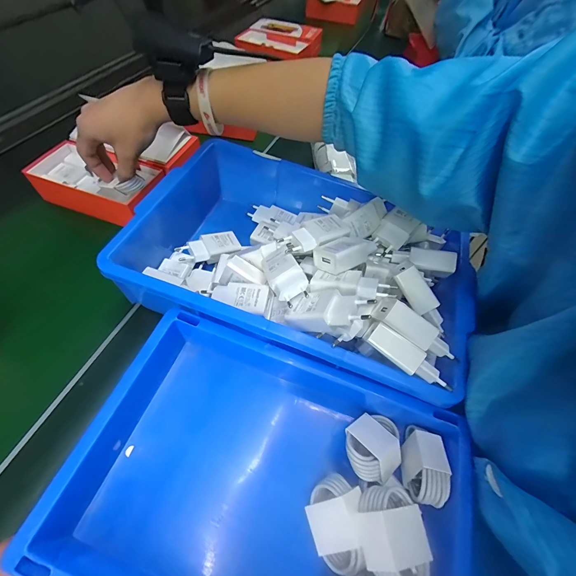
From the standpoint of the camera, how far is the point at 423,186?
245 mm

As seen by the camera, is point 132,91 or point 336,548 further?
point 132,91

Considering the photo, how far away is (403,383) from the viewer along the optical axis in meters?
0.260

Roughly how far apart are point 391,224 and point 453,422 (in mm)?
208

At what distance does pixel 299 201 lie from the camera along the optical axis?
1.417 feet

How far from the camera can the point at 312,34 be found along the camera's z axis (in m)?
0.777

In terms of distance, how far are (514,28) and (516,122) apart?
2.294ft

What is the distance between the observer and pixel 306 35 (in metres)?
0.783

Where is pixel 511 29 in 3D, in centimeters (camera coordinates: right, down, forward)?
(46.9, -54.2, 61.9)

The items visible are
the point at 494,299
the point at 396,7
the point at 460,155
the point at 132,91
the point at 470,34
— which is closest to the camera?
the point at 460,155

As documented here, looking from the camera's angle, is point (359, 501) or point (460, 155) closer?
point (460, 155)

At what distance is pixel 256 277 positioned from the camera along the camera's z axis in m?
0.335

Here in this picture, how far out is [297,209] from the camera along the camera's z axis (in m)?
0.443

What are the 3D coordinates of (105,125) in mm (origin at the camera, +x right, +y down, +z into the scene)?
(-207, -184, 335)

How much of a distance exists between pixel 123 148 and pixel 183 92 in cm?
10.5

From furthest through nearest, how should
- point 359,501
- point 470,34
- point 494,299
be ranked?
point 470,34 > point 494,299 > point 359,501

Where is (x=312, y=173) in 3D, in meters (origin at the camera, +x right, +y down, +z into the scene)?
(0.033, -0.153, 0.394)

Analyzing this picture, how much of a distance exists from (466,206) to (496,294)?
10.1cm

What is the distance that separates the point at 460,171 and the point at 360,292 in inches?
4.97

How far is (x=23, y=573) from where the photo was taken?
194mm

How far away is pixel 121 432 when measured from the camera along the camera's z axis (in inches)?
11.32

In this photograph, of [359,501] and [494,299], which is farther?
[494,299]
